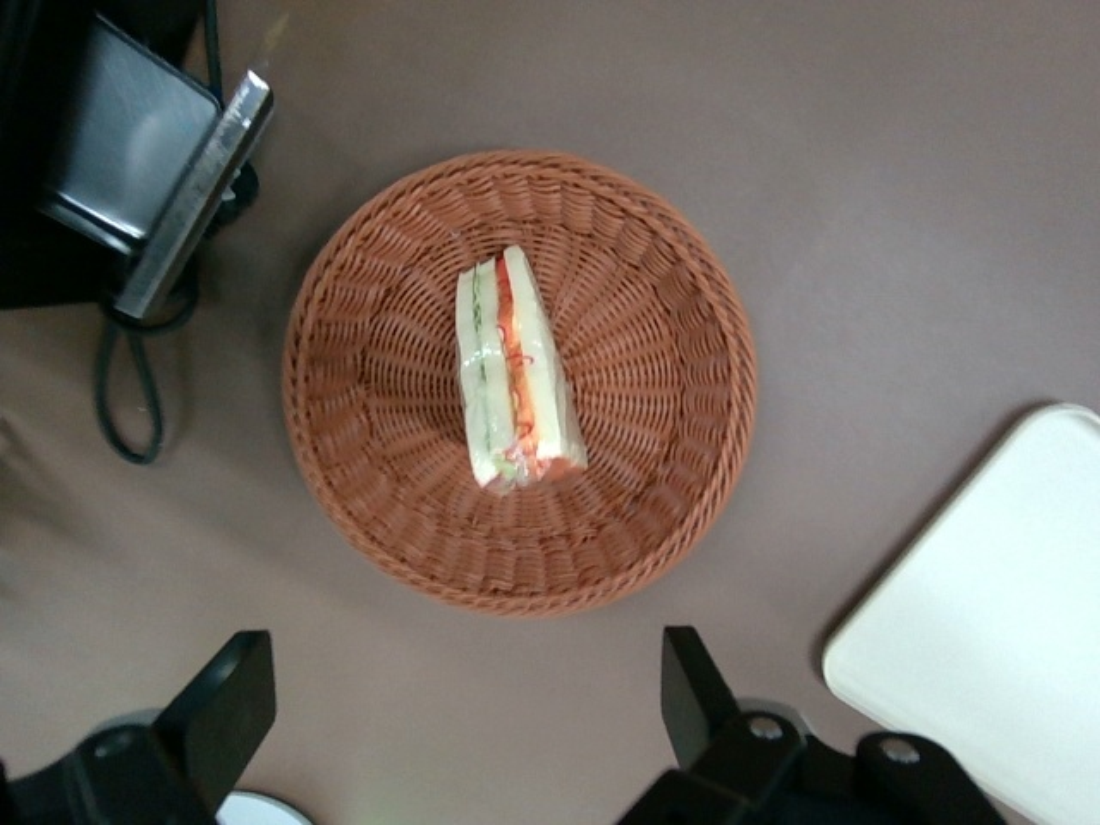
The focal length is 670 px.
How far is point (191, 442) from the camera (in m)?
0.488
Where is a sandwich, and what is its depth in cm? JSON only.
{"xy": [513, 377], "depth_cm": 36.7}
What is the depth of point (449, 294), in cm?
43.9
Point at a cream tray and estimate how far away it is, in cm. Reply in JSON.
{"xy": [997, 635], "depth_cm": 49.4}
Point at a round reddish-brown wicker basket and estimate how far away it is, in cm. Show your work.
Pixel: (669, 342)
Endpoints: (282, 383), (755, 383)
Span in pixels = 755 - 282 = 473 px
Actual span ≈ 29.1 cm
Depth = focal length × actual span / span in pixels = 670 × 29.1 / 473 = 41.2 cm
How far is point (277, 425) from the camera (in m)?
0.481
